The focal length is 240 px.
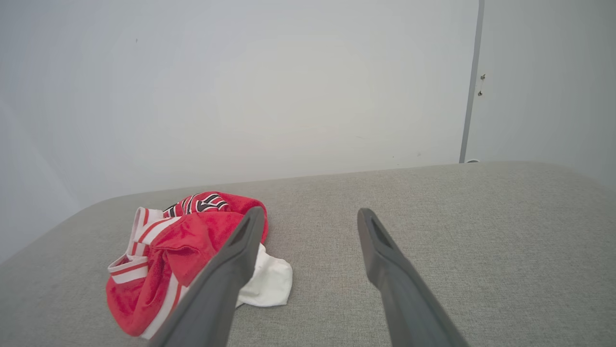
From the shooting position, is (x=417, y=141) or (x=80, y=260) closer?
(x=80, y=260)

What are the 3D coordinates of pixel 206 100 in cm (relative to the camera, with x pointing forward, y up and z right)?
(60.5, 18.4, -25.8)

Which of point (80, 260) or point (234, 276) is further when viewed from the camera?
point (80, 260)

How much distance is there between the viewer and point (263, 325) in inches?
8.67

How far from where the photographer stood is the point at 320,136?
2.038ft

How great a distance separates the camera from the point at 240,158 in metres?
0.669

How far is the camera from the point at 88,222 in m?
0.475

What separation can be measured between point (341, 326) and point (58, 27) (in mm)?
891

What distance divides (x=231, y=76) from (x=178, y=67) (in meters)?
0.132

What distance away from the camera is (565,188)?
0.333 metres

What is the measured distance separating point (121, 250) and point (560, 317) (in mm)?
522

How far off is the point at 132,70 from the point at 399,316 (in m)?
0.760

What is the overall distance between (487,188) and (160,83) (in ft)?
2.387

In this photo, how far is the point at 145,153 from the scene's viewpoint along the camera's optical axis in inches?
27.40

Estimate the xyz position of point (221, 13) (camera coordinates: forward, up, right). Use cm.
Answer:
(51.7, 34.9, -18.9)

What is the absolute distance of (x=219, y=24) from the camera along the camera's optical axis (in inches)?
20.72

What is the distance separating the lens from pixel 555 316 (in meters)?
0.184

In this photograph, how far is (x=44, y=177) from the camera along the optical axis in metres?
0.787

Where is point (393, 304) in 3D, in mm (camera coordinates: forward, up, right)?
(70, -39, 25)

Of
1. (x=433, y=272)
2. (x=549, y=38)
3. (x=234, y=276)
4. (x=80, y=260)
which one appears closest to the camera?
(x=234, y=276)

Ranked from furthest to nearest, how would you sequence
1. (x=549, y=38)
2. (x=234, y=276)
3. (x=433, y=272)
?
(x=549, y=38) > (x=433, y=272) > (x=234, y=276)

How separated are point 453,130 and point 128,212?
0.752 metres

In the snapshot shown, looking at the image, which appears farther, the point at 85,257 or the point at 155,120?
the point at 155,120
